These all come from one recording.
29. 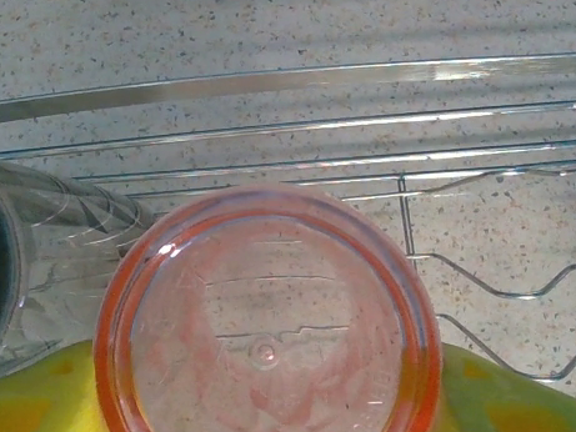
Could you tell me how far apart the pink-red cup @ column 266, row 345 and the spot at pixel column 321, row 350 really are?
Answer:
My estimate is 0.4 inches.
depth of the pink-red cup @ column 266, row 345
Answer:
It's 3.7 inches away.
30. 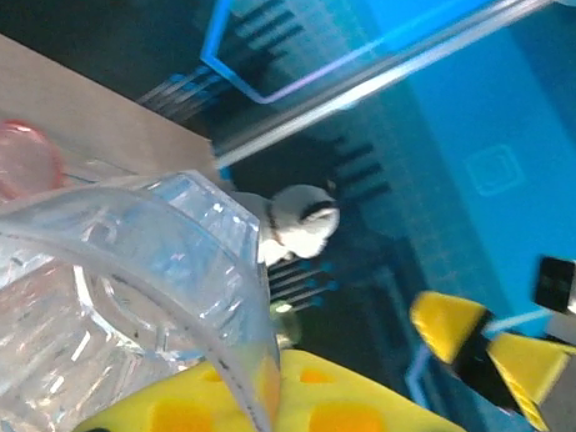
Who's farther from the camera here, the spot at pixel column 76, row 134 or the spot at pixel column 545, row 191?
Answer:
I think the spot at pixel column 545, row 191.
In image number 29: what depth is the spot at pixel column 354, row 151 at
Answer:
Somewhere near 10.9 inches.
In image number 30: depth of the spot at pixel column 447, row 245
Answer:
Its depth is about 34.4 inches.
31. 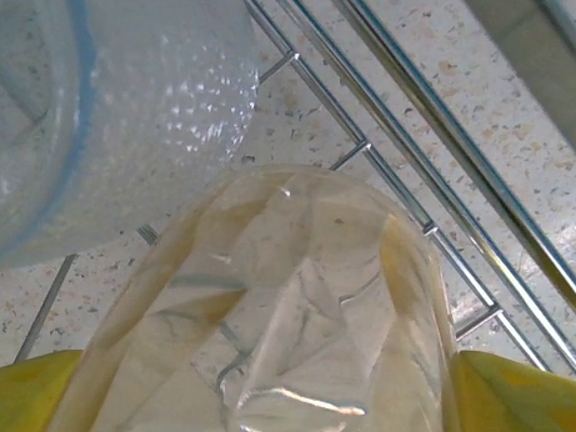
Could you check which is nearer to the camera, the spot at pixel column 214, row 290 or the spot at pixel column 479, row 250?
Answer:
The spot at pixel column 214, row 290, by the look of it.
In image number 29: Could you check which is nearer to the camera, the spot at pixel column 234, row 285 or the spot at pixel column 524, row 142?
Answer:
the spot at pixel column 234, row 285
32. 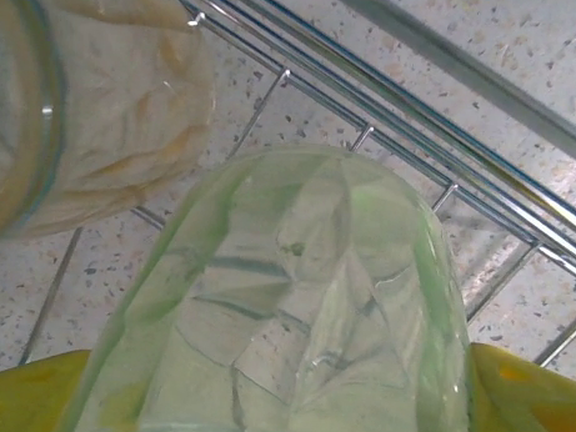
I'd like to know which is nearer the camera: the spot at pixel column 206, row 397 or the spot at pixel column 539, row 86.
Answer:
the spot at pixel column 206, row 397
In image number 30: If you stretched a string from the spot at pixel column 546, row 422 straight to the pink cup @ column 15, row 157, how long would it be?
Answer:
I'd say 14.3 inches.
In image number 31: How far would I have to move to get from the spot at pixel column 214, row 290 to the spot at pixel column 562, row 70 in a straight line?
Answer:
My estimate is 4.8 inches.
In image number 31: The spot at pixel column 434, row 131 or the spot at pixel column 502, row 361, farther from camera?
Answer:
It would be the spot at pixel column 434, row 131.
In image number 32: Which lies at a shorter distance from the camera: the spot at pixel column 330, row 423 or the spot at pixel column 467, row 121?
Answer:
The spot at pixel column 330, row 423, it seems.
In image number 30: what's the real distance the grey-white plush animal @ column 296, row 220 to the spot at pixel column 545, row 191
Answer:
It comes to 16.4 inches.
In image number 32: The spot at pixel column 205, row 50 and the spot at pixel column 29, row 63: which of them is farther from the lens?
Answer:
That would be the spot at pixel column 205, row 50.
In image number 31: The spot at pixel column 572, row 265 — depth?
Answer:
The camera is 6.3 inches from the spot at pixel column 572, row 265.
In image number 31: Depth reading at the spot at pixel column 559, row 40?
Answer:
Its depth is about 5.5 inches.
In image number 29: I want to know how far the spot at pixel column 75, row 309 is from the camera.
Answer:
I'd estimate 5.3 inches.
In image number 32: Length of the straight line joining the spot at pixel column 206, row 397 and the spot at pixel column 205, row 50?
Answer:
About 5.2 inches, straight-line.
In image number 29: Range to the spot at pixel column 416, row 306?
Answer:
Looks like 3.5 inches.
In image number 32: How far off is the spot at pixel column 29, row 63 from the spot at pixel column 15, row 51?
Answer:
0.1 inches
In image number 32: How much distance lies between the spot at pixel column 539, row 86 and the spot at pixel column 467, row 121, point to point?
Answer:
Just about 0.9 inches.
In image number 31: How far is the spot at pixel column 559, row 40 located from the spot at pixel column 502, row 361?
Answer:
About 4.0 inches, straight-line.
